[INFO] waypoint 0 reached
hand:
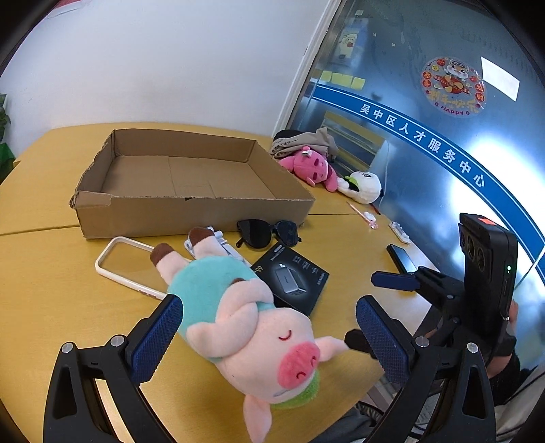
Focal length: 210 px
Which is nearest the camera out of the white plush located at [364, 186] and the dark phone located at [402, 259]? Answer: dark phone
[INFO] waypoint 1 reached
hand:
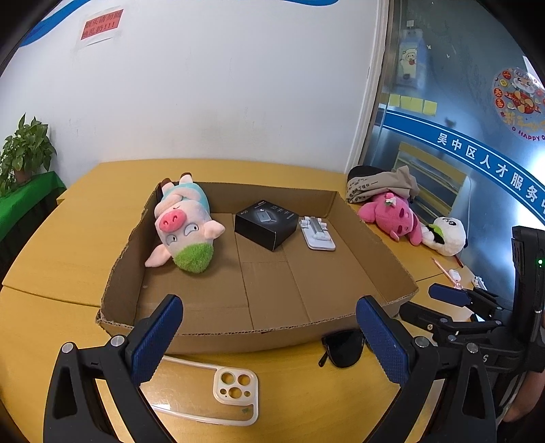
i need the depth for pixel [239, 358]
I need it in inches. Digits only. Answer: 9.1
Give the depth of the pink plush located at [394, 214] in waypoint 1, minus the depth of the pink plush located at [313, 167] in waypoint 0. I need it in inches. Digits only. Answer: -6.2
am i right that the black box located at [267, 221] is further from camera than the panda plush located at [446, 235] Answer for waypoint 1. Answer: No
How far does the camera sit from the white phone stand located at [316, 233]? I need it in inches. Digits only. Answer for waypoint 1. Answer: 17.9
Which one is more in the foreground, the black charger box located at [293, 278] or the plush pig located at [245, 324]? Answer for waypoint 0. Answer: plush pig
